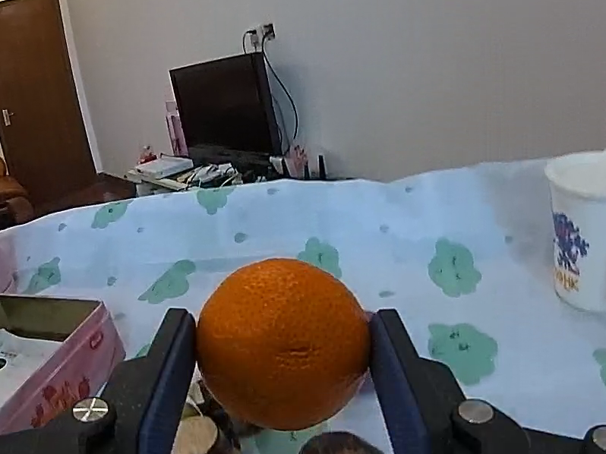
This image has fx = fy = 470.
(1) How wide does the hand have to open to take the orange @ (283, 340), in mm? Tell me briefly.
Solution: About 42 millimetres.
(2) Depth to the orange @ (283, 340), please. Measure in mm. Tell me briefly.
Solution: Around 102 millimetres.
